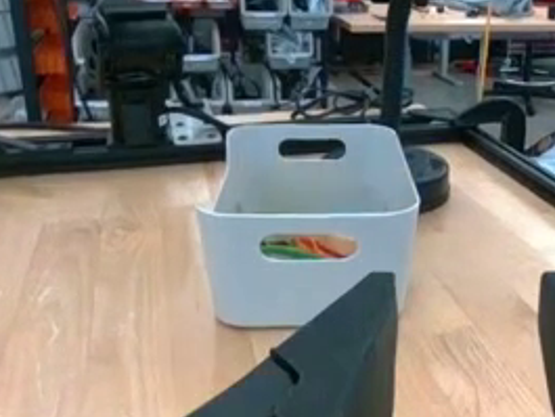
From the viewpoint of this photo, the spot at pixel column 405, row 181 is 476 millimetres away.
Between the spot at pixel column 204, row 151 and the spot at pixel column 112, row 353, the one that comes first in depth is the spot at pixel column 112, row 353.
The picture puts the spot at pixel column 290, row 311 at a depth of 428 millimetres.
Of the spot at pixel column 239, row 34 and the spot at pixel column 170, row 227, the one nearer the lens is the spot at pixel column 170, row 227.
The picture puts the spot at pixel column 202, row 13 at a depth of 2327 millimetres.
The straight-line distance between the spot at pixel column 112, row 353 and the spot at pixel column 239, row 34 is 2072 millimetres.
